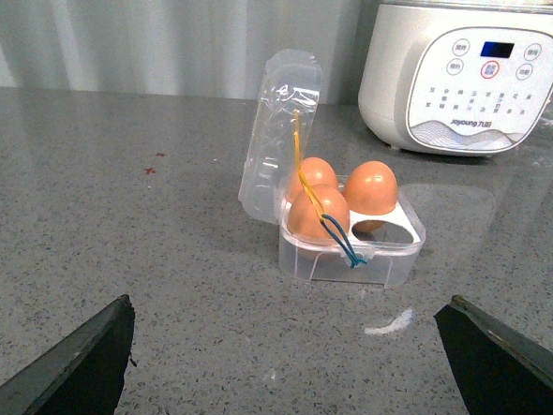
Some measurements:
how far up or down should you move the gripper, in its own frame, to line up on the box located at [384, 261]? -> The gripper's vertical error to the box located at [384, 261], expressed in its own frame, is 2.8in down.
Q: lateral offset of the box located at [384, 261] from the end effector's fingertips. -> Roughly 3.1in to the right for the box located at [384, 261].
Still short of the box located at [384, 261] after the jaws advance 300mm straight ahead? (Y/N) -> N
